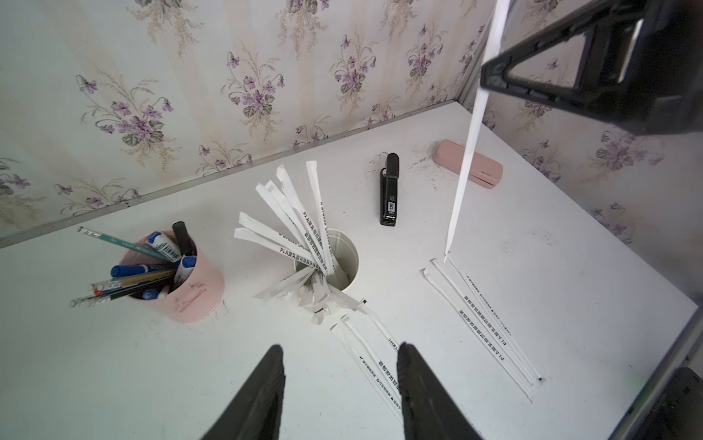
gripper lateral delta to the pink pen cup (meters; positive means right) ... -0.202
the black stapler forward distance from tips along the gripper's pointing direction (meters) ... 0.412
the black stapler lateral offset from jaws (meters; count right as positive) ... 0.091
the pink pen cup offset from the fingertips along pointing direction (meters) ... 0.195
